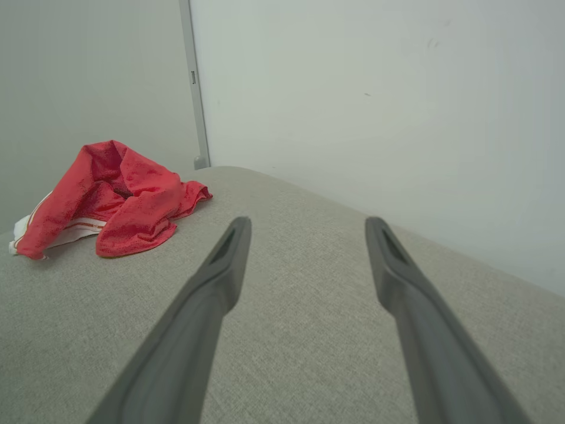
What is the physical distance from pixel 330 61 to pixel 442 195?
13.80 inches

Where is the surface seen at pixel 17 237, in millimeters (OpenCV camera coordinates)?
(-358, 35, 402)

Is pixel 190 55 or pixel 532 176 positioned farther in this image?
pixel 190 55

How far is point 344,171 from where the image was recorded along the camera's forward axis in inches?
25.30

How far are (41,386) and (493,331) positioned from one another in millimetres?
385

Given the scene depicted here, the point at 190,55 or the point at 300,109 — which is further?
the point at 190,55

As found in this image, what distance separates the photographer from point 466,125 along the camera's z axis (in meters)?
0.439

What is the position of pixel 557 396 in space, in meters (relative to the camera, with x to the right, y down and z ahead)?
(0.211, 0.143, 0.196)

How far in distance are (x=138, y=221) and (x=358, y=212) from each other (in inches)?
12.93

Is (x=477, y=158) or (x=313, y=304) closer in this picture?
(x=313, y=304)

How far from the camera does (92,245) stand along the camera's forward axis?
377 mm

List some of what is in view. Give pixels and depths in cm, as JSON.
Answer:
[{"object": "garment", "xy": [106, 200], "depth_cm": 40.6}]

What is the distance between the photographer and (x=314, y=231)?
0.400 metres

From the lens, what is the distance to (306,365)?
227mm

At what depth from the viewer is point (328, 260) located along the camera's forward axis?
339 millimetres

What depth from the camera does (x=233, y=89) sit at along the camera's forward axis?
0.833 m

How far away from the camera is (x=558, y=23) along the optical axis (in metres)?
0.322

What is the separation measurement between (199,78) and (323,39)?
509mm
